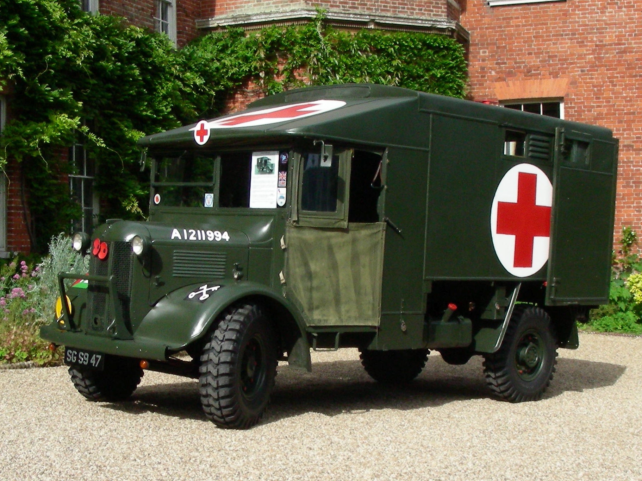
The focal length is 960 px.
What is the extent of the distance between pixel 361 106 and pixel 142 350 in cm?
253

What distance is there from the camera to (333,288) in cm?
724

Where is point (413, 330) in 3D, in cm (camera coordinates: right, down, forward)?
(75, 72, 772)

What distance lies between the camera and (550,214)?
869 centimetres

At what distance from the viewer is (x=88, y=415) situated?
7048mm

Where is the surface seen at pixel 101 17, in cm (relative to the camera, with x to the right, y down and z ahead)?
(-288, -293, 1263)

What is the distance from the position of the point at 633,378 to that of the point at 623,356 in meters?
1.90

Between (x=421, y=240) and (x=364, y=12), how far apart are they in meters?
7.77

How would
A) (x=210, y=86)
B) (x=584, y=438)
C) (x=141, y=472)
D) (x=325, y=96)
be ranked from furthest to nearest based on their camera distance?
(x=210, y=86) → (x=325, y=96) → (x=584, y=438) → (x=141, y=472)

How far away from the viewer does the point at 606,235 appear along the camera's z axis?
926 centimetres

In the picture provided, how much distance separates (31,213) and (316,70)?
480cm

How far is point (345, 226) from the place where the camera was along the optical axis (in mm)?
7216

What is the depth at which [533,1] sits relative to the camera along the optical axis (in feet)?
52.4

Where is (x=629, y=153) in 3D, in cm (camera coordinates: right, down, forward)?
(498, -141, 1542)

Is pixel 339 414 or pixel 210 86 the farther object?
pixel 210 86

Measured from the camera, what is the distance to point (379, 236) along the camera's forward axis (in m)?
7.41

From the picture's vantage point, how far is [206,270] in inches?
274

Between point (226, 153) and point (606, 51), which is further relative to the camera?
point (606, 51)

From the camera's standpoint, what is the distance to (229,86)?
14722mm

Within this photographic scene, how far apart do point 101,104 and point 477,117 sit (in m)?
6.43

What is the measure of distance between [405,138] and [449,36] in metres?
8.43

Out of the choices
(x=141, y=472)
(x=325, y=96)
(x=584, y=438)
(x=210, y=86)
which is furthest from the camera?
(x=210, y=86)
